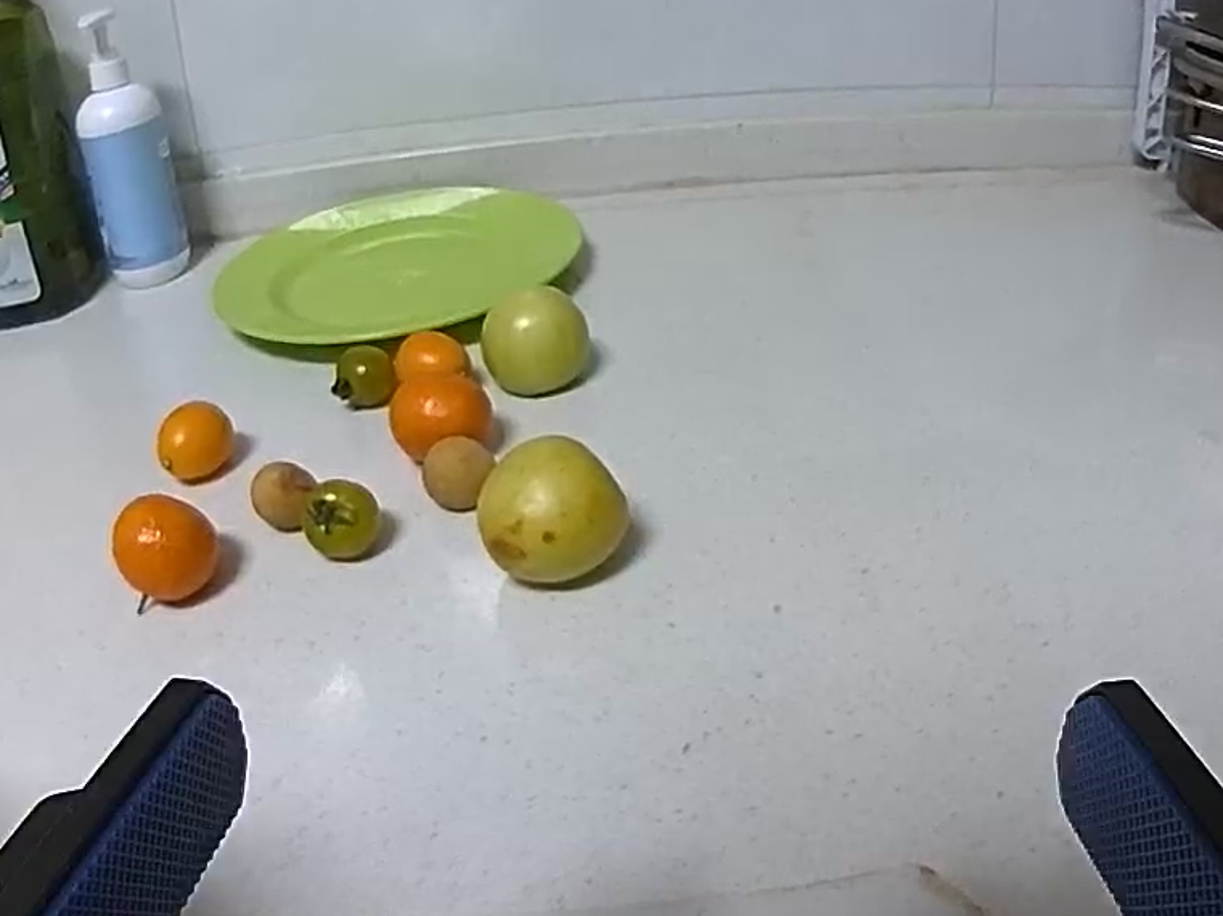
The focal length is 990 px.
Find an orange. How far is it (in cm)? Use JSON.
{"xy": [437, 405], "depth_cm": 39.2}
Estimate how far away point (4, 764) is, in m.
0.263
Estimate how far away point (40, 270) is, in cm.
56.1
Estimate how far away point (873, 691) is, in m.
0.288
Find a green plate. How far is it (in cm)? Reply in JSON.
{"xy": [400, 261], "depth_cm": 59.6}
